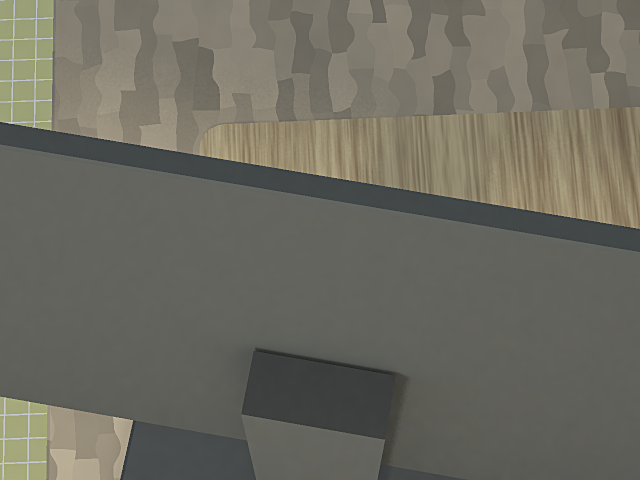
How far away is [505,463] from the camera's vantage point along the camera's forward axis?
72.2 cm

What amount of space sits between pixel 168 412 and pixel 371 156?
241mm

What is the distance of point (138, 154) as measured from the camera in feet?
1.428

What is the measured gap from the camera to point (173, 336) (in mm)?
606

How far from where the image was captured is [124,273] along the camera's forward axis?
53.4 cm

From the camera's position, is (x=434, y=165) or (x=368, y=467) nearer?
(x=368, y=467)

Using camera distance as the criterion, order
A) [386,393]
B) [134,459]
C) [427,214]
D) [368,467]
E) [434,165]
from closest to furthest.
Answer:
1. [427,214]
2. [386,393]
3. [368,467]
4. [134,459]
5. [434,165]

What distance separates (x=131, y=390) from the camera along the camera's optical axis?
2.352 feet

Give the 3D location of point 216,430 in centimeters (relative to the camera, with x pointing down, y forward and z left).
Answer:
(9.4, 77.1, 5.1)

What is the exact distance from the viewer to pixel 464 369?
22.60 inches

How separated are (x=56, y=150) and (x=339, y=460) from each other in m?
0.251

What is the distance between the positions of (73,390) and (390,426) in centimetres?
15.6

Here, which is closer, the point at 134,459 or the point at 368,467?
the point at 368,467

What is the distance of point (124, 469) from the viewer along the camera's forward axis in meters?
0.856

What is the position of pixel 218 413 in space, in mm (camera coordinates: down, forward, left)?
(81, 731, 47)

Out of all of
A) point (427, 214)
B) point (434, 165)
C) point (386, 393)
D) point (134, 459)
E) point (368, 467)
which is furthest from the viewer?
point (434, 165)

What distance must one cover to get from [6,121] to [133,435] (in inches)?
35.41

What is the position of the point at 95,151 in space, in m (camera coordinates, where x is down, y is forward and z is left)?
(-0.025, 0.436, 0.062)

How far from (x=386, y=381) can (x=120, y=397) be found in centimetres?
18.6

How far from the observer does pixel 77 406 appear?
777 millimetres

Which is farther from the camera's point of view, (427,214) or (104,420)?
(104,420)

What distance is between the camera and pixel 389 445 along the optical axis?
73.0 cm

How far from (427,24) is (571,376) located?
0.435m
